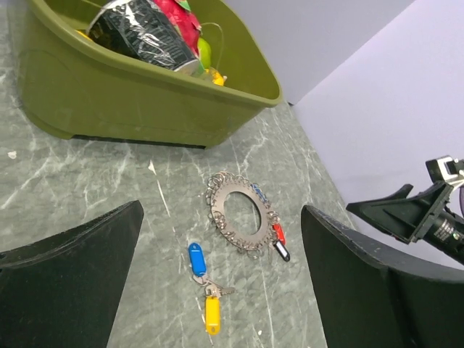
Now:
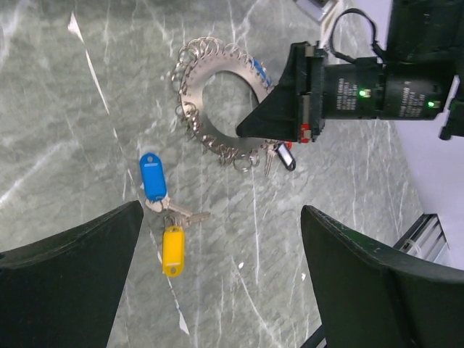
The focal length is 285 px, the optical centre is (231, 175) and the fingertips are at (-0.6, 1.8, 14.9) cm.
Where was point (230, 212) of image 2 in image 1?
[248, 289]
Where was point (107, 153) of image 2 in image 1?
[169, 241]
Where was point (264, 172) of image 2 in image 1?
[268, 261]
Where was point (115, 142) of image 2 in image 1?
[174, 235]
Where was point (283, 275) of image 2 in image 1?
[292, 346]
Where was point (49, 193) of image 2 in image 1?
[137, 265]
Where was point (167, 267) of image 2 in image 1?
[209, 327]
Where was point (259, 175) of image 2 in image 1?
[265, 263]
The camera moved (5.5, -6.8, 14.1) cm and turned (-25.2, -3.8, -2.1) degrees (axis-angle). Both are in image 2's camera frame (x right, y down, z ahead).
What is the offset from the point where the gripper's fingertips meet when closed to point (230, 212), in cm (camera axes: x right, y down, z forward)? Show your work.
Match in image 1: (248, 289)
Lens distortion: small
With the camera's turn undone = (248, 289) rotated by (25.2, 3.8, 2.1) degrees = (264, 159)
Disparity in y = 159 - 212 = -53 px
Pixels from centre = 159 - 175 = -16 px
Depth = (focal length * move down - pixels from centre * move ahead) / disparity = (285 * (-6.8) - (-16) * 14.1) / (-53) = (-1938 - (-225.6)) / (-53) = -1712.4 / (-53) = 32.3 cm
Right of the camera = (x - centre x) * depth / focal length = (230 - 231) * 32.3 / 285 = -0.1 cm
Down from the camera = (y - centre y) * depth / focal length = (212 - 175) * 32.3 / 285 = 4.2 cm
From the fingertips = (right, down, depth) - fingertips = (-0.1, 4.2, 32.3) - (-0.6, 1.8, 14.9) = (0.5, 2.4, 17.4) cm
Between the fingers? no
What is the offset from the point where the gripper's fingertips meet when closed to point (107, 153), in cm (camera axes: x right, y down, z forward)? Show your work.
Match in image 1: (169, 241)
Lens distortion: small
With the camera's turn undone = (169, 241) rotated by (25.2, 3.8, 2.1) degrees = (189, 112)
Disparity in x = 189 - 107 = 82 px
Pixels from centre = 189 - 231 = -42 px
Depth = (focal length * move right - pixels from centre * move ahead) / disparity = (285 * 5.5 - (-42) * 14.1) / 82 = (1567.5 - (-592.2)) / 82 = 2159.7 / 82 = 26.3 cm
Right of the camera = (x - centre x) * depth / focal length = (107 - 231) * 26.3 / 285 = -11.4 cm
Down from the camera = (y - centre y) * depth / focal length = (153 - 175) * 26.3 / 285 = -2.0 cm
From the fingertips = (right, down, depth) - fingertips = (-11.4, -2.0, 26.3) - (-0.6, 1.8, 14.9) = (-10.8, -3.8, 11.4) cm
Between the fingers? no
